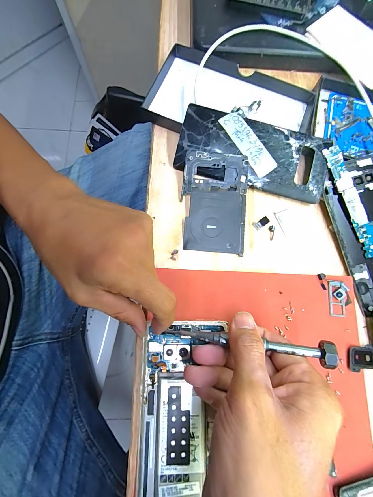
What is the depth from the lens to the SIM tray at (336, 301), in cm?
20.5
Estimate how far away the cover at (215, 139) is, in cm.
23.1
